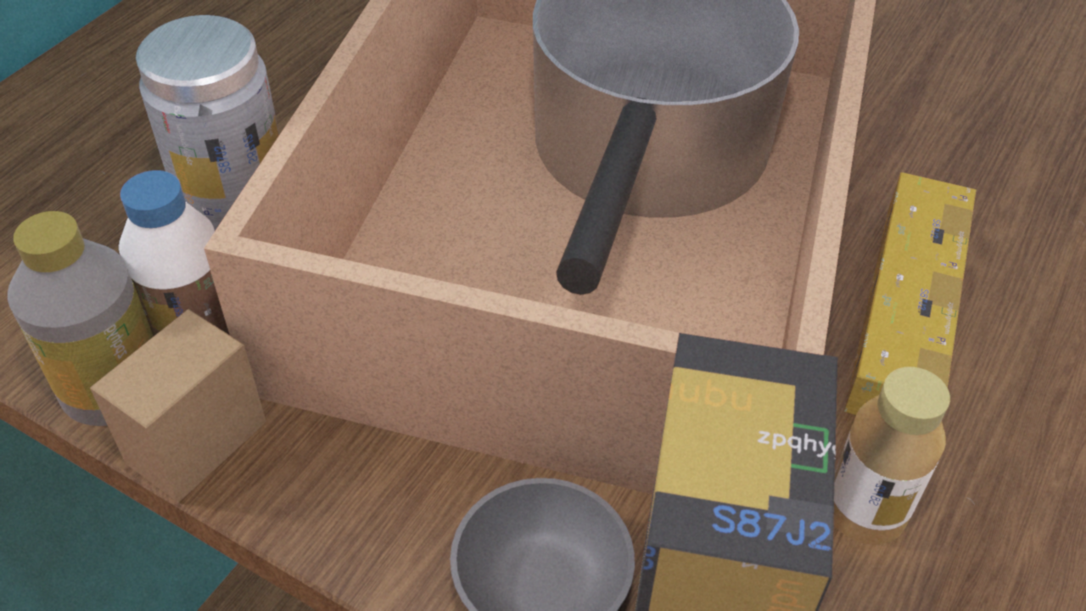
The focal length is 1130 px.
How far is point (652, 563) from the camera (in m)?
0.411
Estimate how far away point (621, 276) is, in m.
0.705
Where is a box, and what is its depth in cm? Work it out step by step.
Pixel: (742, 481)
Opposite edges: (657, 471), (833, 498)
Apparent size = √((833 − 657)² + (498 − 471)²) = 178 px
Physical size ≈ 6.5 cm
Distance from the camera = focal length × physical size / apparent size = 1130 × 6.5 / 178 = 41.3 cm
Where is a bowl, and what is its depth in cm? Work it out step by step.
Pixel: (542, 550)
Opposite edges: (452, 544), (631, 544)
Apparent size = 631 − 452 = 179 px
Physical size ≈ 8.7 cm
Distance from the camera = focal length × physical size / apparent size = 1130 × 8.7 / 179 = 54.9 cm
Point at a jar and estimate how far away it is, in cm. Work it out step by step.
Pixel: (207, 108)
Opposite edges: (155, 138), (271, 101)
Apparent size = √((271 − 155)² + (138 − 101)²) = 122 px
Physical size ≈ 6.6 cm
Distance from the camera = focal length × physical size / apparent size = 1130 × 6.6 / 122 = 61.1 cm
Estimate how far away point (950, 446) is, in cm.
62.7
